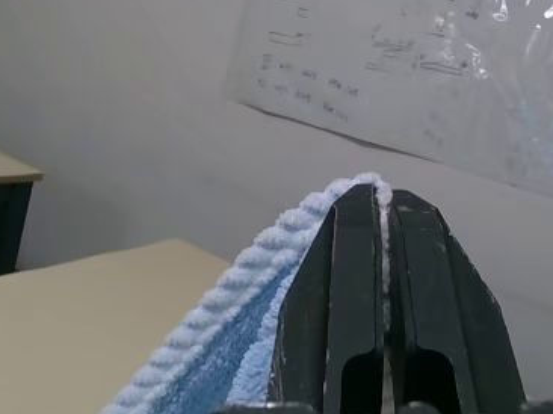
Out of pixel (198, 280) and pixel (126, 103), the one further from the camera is pixel (126, 103).
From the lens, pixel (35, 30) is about 1.57 m away.
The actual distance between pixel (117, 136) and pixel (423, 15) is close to 0.79 m.
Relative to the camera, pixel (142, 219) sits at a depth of 1.46 m.
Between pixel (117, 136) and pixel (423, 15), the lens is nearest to pixel (423, 15).
